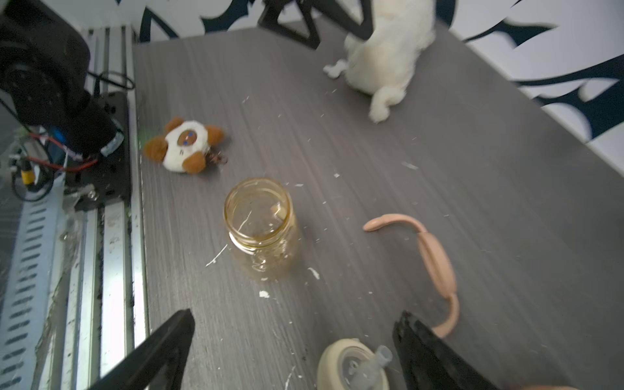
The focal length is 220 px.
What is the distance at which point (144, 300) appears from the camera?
230mm

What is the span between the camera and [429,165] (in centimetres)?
33.1

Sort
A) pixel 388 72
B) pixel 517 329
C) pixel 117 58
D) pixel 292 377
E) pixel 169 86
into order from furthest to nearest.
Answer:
pixel 117 58 → pixel 169 86 → pixel 388 72 → pixel 517 329 → pixel 292 377

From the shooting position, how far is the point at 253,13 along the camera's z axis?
53.7 cm

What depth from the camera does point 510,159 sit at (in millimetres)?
345

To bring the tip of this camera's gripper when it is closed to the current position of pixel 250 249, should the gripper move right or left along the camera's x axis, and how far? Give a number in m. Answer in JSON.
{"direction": "left", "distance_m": 0.039}

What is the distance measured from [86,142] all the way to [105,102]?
4.43 inches

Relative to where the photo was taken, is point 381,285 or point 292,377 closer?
point 292,377

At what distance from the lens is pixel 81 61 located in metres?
0.242

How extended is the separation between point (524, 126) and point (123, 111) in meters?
0.672

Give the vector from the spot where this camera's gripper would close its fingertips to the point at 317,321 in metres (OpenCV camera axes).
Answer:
(0.017, 0.071, 0.132)

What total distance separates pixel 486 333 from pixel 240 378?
254 mm

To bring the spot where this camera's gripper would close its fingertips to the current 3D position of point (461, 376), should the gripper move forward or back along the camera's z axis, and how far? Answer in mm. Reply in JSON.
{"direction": "back", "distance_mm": 31}

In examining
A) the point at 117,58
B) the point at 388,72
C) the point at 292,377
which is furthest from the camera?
the point at 117,58

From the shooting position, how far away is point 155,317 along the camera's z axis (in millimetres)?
224

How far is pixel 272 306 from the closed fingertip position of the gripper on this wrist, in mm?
152

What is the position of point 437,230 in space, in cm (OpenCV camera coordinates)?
(17.7, 4.1, 28.1)

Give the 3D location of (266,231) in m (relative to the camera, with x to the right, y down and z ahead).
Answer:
(-0.025, 0.024, 0.162)

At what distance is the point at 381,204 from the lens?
0.296m

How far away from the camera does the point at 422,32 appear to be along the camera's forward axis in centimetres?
39.4

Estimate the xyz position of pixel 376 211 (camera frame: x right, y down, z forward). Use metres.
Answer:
(0.101, 0.018, 0.291)

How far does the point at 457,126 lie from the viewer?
374 mm

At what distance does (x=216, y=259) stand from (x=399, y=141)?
1.030 feet

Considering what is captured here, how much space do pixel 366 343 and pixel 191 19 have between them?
26.57 inches

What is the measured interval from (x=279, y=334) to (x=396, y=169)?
0.257m

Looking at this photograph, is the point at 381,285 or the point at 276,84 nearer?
the point at 381,285

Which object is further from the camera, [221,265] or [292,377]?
[221,265]
